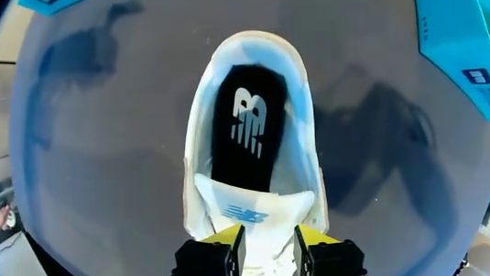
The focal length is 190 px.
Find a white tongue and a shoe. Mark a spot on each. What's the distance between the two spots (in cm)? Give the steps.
White tongue: at (223, 199), depth ≈ 11.1 cm
Shoe: at (252, 171), depth ≈ 17.2 cm
Difference in the image plane ≈ 1.7 cm
Depth difference = 17.2 − 11.1 = 6.1 cm
Distance = √(difference in the image plane² + depth difference²) = √(1.7² + 6.1²) = 6.3 cm
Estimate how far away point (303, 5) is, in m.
0.18
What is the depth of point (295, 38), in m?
0.19
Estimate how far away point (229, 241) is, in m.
0.09
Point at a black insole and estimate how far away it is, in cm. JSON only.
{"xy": [248, 123], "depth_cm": 16.2}
